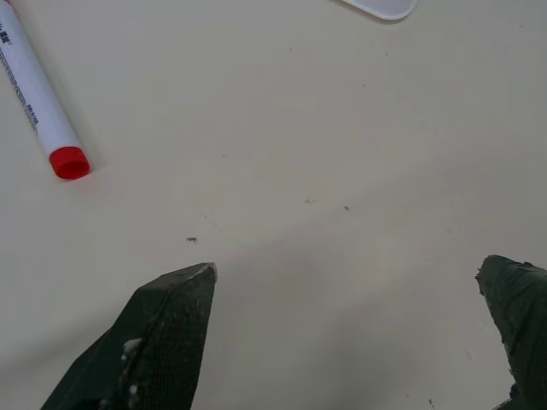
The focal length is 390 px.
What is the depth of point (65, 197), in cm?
16.6
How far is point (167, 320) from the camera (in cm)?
7.1
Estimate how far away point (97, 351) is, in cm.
6.3
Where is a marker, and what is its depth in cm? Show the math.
Location: (54, 131)
Endpoints: (19, 99), (49, 84)
Size in pixels = sqrt((49 - 19)**2 + (99 - 84)**2) = 34 px
Real size ~ 1.4 cm
Depth = focal length * real size / size in pixels = 390 * 1.4 / 34 = 16.1 cm
